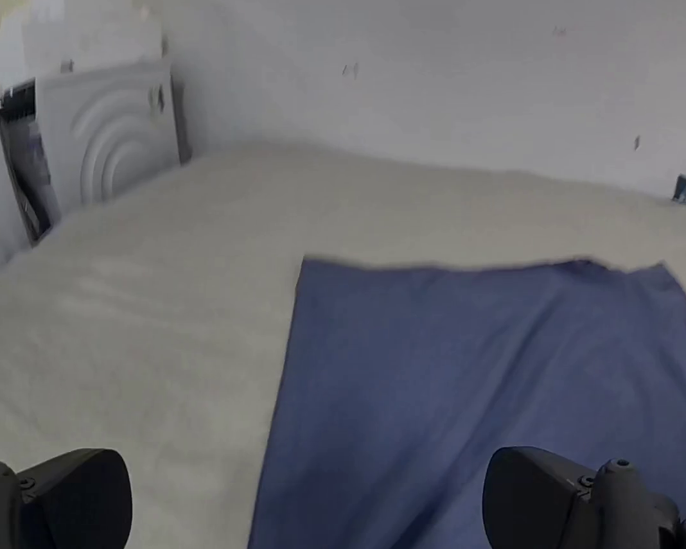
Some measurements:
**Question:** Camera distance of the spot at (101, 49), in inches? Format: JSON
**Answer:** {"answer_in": 29.0}

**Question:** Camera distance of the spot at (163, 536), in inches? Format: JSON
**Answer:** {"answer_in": 7.6}

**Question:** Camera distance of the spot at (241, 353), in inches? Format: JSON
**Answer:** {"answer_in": 14.0}

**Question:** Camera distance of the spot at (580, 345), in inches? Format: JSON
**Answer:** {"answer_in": 14.3}

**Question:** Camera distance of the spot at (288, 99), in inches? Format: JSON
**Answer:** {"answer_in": 43.8}

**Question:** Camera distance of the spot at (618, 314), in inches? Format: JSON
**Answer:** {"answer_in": 16.0}

